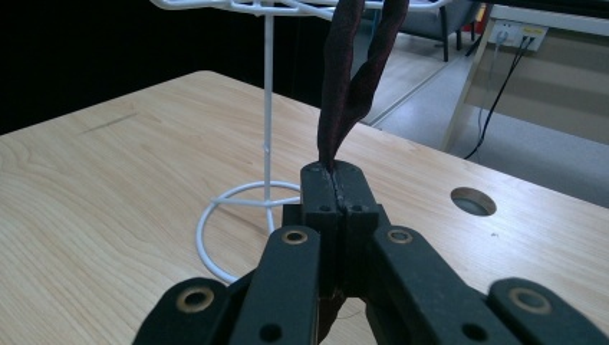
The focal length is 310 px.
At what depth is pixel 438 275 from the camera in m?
0.061

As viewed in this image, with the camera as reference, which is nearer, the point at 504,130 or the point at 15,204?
the point at 15,204

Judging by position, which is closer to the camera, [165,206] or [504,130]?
[165,206]

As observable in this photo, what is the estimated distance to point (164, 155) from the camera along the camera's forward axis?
0.398 meters

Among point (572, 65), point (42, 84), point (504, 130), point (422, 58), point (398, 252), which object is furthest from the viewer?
point (422, 58)

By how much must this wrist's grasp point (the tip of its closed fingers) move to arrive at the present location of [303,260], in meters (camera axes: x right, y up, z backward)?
(-0.009, -0.012, 0.047)

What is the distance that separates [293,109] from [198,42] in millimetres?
759

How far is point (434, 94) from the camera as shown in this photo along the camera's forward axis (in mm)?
2304

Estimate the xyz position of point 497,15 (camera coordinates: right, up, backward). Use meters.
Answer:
(0.725, 0.588, -1.160)

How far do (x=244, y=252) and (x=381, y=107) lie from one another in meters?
1.965

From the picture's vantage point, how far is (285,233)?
0.075 metres

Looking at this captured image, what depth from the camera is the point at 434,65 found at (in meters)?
2.859

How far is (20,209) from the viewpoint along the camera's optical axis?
31.4 centimetres

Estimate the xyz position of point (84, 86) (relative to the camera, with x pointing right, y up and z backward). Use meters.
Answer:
(-0.622, 0.241, -0.877)

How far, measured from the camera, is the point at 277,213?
0.325 m

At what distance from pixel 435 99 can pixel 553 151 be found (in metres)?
0.799

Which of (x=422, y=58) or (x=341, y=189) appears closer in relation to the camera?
(x=341, y=189)

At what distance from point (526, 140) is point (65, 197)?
2.086m

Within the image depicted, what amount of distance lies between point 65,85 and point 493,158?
5.876ft

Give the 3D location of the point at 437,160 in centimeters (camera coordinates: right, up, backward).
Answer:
(18.1, 1.6, -42.4)

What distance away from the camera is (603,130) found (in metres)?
1.168

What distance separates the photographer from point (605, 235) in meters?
0.324

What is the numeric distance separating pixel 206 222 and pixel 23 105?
81.6 centimetres

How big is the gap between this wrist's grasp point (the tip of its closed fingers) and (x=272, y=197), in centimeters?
23.8

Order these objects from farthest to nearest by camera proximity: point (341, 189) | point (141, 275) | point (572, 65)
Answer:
1. point (572, 65)
2. point (141, 275)
3. point (341, 189)

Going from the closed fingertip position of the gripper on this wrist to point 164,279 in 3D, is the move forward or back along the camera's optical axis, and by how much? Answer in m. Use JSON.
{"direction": "forward", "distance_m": 0.146}

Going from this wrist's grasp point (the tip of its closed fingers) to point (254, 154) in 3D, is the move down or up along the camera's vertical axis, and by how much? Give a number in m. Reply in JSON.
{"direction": "up", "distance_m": 0.030}
